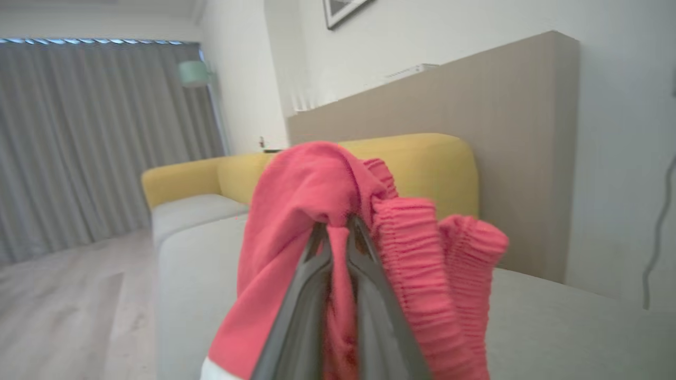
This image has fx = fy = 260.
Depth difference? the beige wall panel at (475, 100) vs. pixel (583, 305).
0.35 m
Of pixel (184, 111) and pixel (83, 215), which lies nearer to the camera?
Pixel (83, 215)
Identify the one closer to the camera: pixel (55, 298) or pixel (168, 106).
Pixel (55, 298)
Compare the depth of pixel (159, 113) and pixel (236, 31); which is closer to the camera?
Pixel (236, 31)
